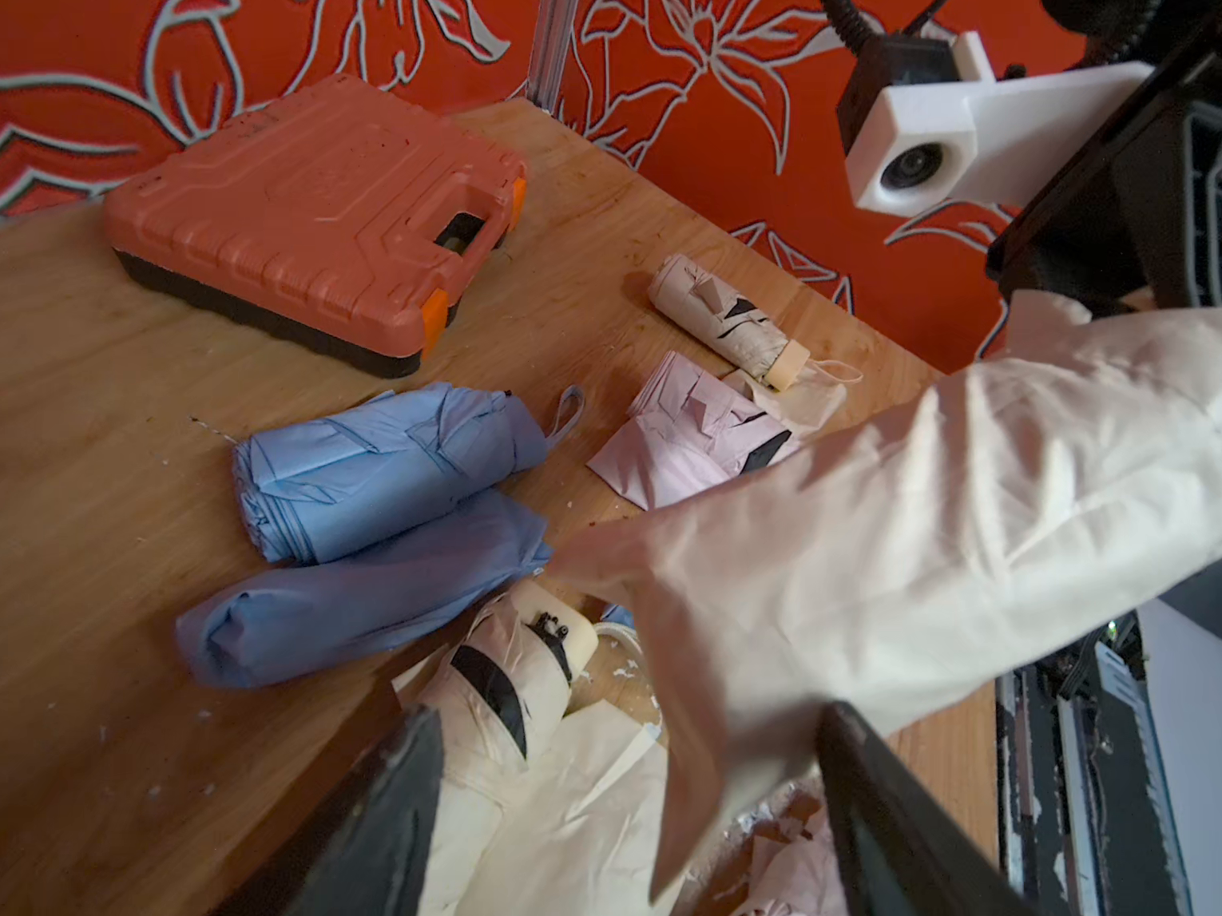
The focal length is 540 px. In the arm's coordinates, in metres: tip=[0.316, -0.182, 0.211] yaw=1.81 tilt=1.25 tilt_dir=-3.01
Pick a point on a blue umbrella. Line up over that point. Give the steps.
Blue umbrella: pixel (294, 622)
Spot straight below the gripper: (495, 867)
Gap right in the image ≈ -0.095 m
Gap up in the image ≈ 0.064 m
Image right, in the arm's axes = (cos(yaw), sin(yaw)) = (cos(1.81), sin(1.81)) = (-0.237, 0.972)
Image up, in the arm's axes = (-sin(yaw), cos(yaw)) = (-0.972, -0.237)
Move = gap right · image right + gap up · image up = -0.095 · (-0.237, 0.972) + 0.064 · (-0.972, -0.237) = (-0.040, -0.108) m
Target = tip + move = (0.316, -0.182) + (-0.040, -0.108) = (0.276, -0.290) m
Length of the move = √((-0.040)² + (-0.108)²) = 0.115 m
Lined up already (within 0.02 m)? 0.115 ≥ 0.02, so no
